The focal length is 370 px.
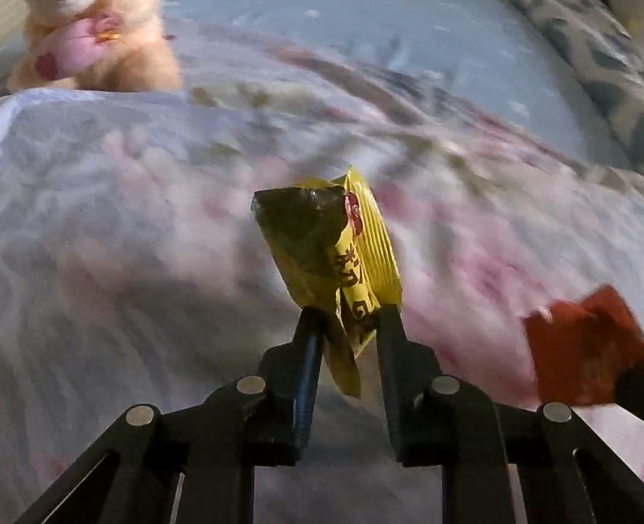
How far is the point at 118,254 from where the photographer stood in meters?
0.16

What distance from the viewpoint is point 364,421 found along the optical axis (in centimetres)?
14.1

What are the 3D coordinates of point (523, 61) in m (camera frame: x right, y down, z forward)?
(0.430, -0.422, 0.624)

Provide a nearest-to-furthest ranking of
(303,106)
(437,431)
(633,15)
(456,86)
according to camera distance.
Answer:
(437,431), (303,106), (456,86), (633,15)

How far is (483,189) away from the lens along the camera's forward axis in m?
0.23

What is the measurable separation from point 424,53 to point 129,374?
0.60m

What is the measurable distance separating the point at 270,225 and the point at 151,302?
0.08m

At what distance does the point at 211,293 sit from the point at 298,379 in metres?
0.09

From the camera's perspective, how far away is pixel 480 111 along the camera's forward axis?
40.8 cm

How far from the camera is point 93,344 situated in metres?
0.14

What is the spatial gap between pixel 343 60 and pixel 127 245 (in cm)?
37.1

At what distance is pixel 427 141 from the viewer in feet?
0.82

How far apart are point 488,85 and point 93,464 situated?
635 millimetres

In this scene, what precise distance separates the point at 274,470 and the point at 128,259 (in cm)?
11.6

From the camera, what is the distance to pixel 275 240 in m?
0.11

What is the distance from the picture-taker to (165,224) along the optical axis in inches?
6.98

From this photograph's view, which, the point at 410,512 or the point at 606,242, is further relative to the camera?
the point at 606,242

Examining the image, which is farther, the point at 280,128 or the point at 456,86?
the point at 456,86

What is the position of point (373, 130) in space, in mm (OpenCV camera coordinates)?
(36, -93, 251)

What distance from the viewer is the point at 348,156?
0.734ft

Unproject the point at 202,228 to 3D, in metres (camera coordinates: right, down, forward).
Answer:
(-0.060, -0.016, 0.180)

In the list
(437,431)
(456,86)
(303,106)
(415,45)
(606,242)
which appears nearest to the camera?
(437,431)

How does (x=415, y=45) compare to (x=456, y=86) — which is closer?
(x=456, y=86)
